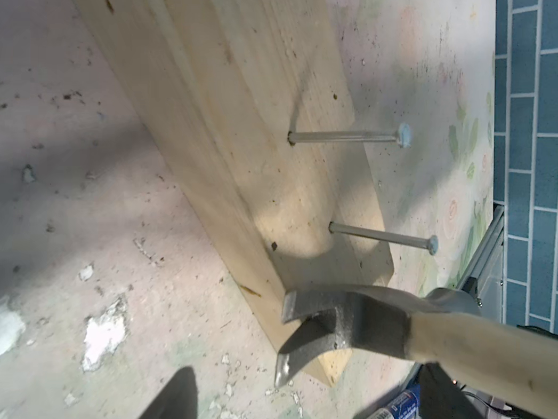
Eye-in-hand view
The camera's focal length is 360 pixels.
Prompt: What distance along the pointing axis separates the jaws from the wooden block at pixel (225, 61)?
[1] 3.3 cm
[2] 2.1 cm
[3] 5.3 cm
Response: 3

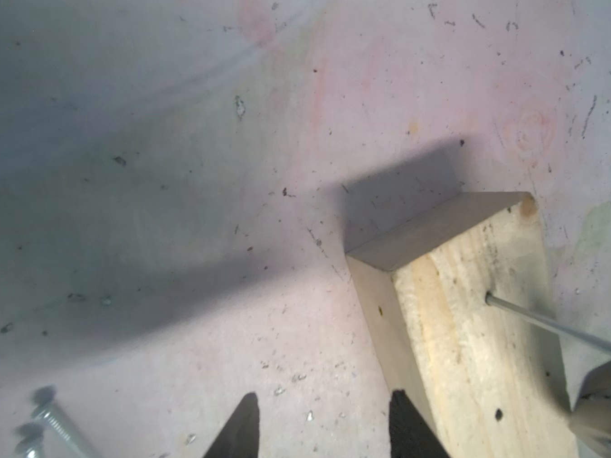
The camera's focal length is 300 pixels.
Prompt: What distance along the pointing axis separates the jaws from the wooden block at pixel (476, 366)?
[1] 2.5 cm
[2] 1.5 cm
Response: 1

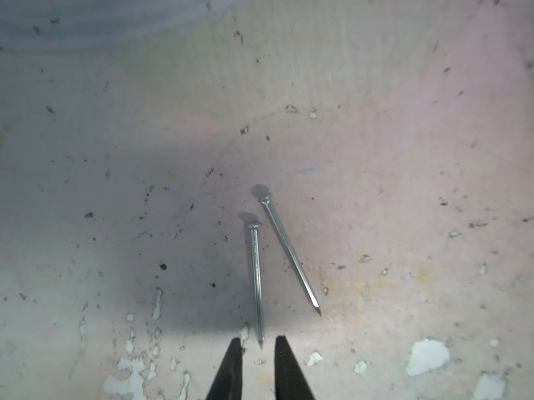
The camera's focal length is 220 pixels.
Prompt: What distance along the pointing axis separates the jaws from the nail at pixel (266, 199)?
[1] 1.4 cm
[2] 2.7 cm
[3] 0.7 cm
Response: 2

